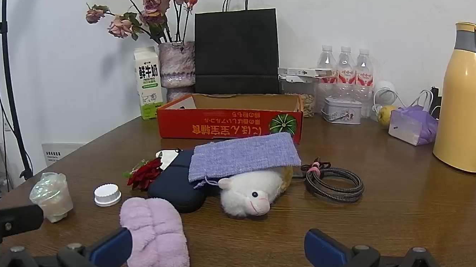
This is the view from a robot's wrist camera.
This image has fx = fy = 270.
would the navy case located at 176,185 travel farther from the camera or closer to it on its way to the purple fluffy towel located at 156,235?
Answer:
closer
The lavender cloth pouch located at 244,155 is the target. Which way does the crumpled plastic cup located at 53,196 have to move in the image to reach it, right or left?
Answer:
right
With the camera as the reference point, is the crumpled plastic cup located at 53,196 closer or farther than the red open cardboard box located at 229,125?
Answer:
closer
